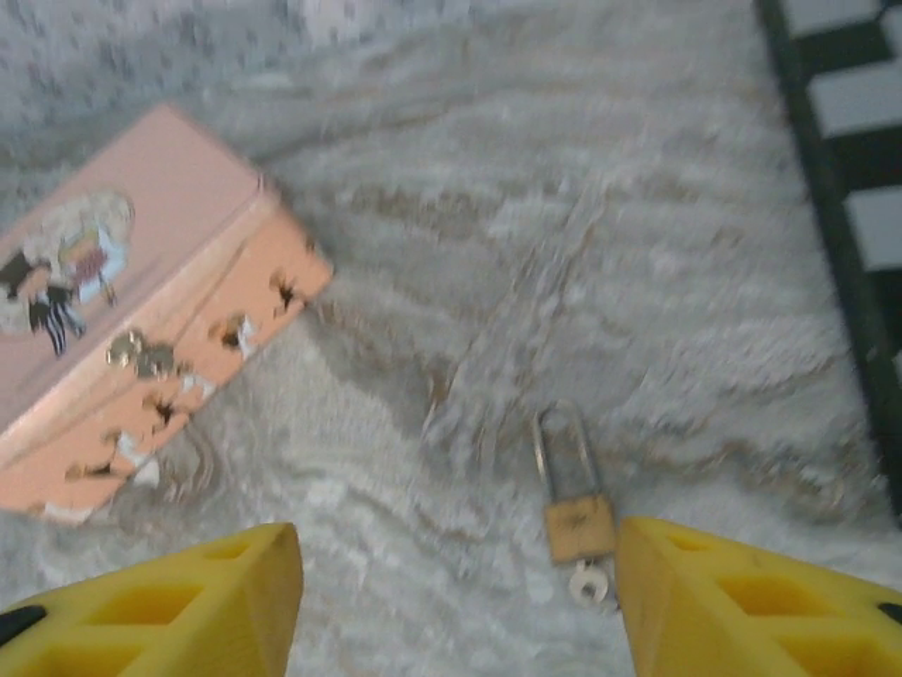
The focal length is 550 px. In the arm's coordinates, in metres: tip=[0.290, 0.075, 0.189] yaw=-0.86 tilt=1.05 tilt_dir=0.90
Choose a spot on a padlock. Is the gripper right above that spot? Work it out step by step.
Padlock: at (578, 522)
Where the gripper would land: (588, 635)
Gap right in the picture ≈ 0.004 m
Gap up in the picture ≈ 0.043 m
Picture right, in the arm's axes = (cos(yaw), sin(yaw)) = (cos(-0.86), sin(-0.86)) = (0.652, -0.758)
Picture up, in the arm's axes = (-sin(yaw), cos(yaw)) = (0.758, 0.652)
Move = gap right × picture right + gap up × picture up = 0.004 × (0.652, -0.758) + 0.043 × (0.758, 0.652) = (0.035, 0.025) m
New position = tip + move = (0.290, 0.075) + (0.035, 0.025) = (0.325, 0.100) m
Length of the move = √(0.035² + 0.025²) = 0.043 m
Lined up (within 0.02 m)? 0.043 ≥ 0.02, so no
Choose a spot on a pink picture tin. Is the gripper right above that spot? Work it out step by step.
Pink picture tin: at (164, 261)
Where the gripper would land: (588, 635)
Gap right in the picture ≈ -0.197 m
Gap up in the picture ≈ 0.187 m
Picture right, in the arm's axes = (cos(yaw), sin(yaw)) = (cos(-0.86), sin(-0.86)) = (0.652, -0.758)
Picture up, in the arm's axes = (-sin(yaw), cos(yaw)) = (0.758, 0.652)
Move = gap right × picture right + gap up × picture up = -0.197 × (0.652, -0.758) + 0.187 × (0.758, 0.652) = (0.013, 0.271) m
New position = tip + move = (0.290, 0.075) + (0.013, 0.271) = (0.303, 0.346) m
Length of the move = √(0.013² + 0.271²) = 0.271 m
Lined up (within 0.02 m)? 0.271 ≥ 0.02, so no
